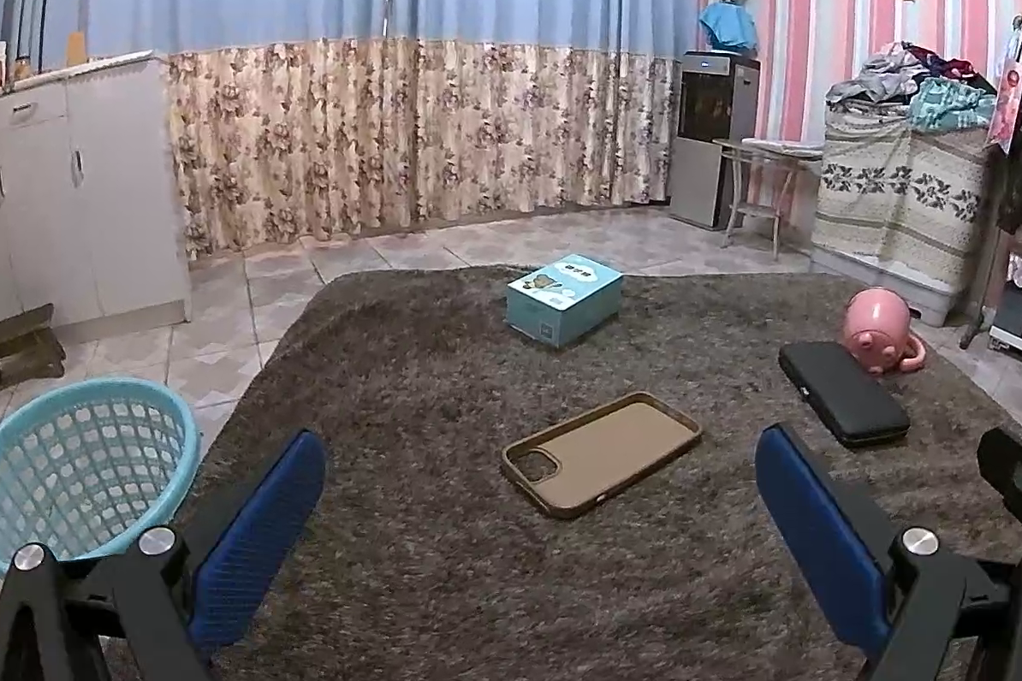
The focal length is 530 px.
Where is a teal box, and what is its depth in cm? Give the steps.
Position in the image: (565, 300)
Edges: (512, 327), (621, 273)
Span in the image = √((621 - 512)² + (327 - 273)²) = 122 px
Actual span ≈ 12.8 cm
Depth = focal length · actual span / span in the image = 530 · 12.8 / 122 = 55.6 cm
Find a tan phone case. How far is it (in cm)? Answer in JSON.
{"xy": [602, 452], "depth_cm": 37.4}
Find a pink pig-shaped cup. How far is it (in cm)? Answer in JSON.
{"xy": [880, 332], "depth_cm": 45.6}
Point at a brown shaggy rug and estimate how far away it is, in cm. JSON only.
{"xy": [452, 595], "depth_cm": 25.1}
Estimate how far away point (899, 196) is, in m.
1.802
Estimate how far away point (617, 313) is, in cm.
57.8
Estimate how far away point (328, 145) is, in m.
2.227
